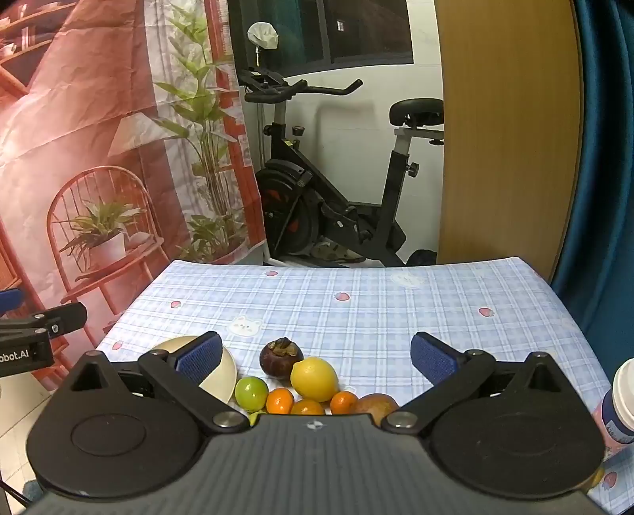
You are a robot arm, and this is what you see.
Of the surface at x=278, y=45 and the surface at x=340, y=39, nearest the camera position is the surface at x=340, y=39.
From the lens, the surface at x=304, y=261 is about 60.9 inches away.
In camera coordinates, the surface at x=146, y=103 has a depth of 31.0 inches.
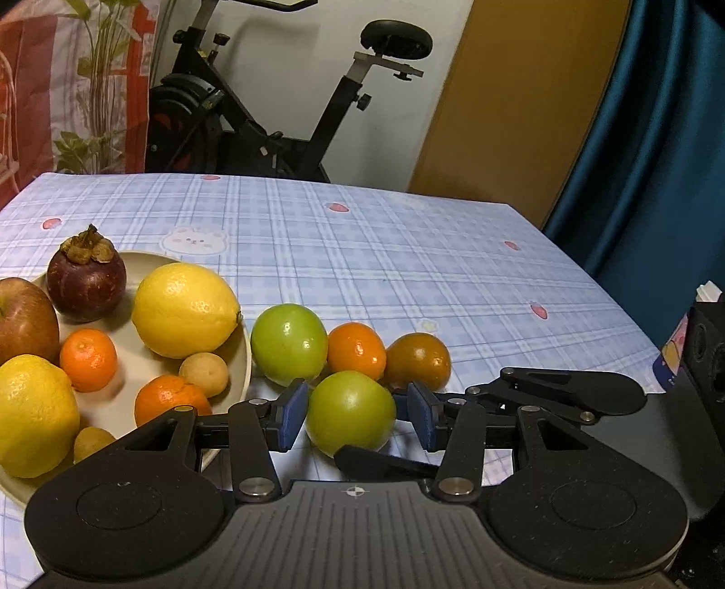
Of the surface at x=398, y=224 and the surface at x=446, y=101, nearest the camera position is the surface at x=398, y=224.
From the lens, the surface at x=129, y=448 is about 2.6 inches away.
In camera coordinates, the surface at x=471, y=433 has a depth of 3.2 inches.
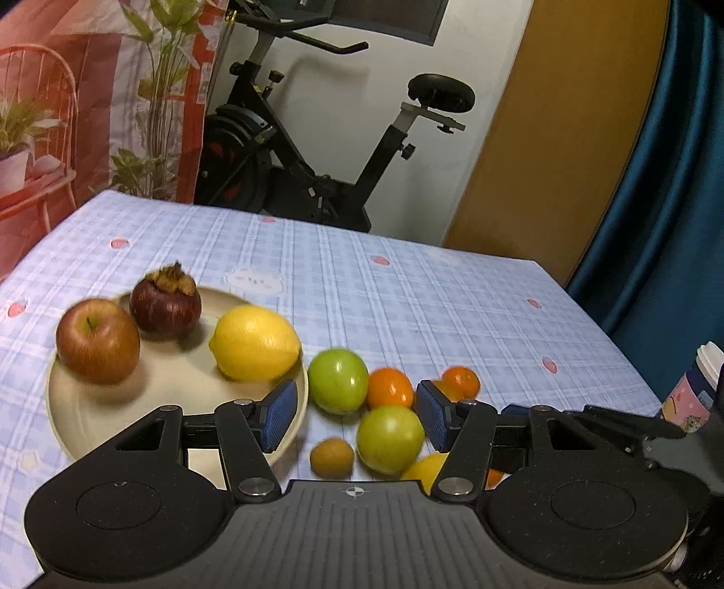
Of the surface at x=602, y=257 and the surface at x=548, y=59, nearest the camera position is the surface at x=548, y=59.
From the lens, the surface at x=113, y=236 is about 13.4 inches away.
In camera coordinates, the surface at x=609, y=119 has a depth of 18.6 inches.
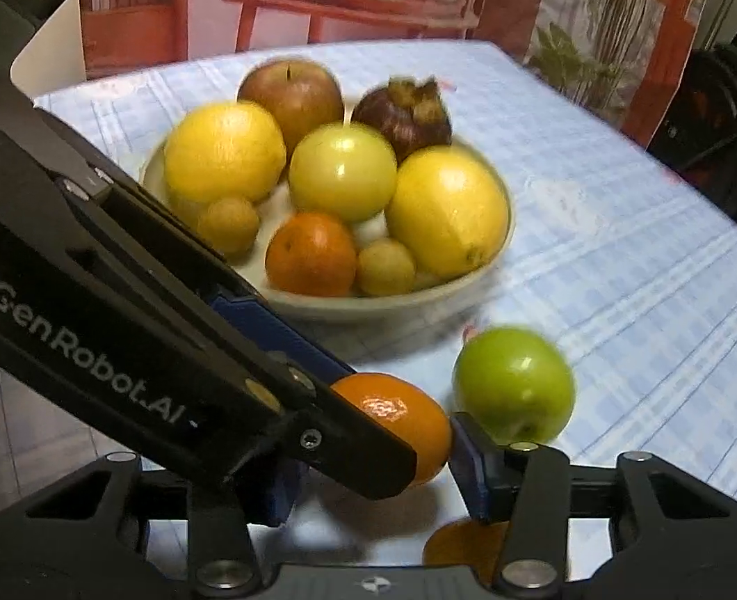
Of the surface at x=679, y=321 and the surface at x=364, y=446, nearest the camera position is the surface at x=364, y=446.
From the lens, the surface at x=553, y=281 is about 10.4 inches away.
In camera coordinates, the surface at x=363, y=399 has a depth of 5.1 inches.
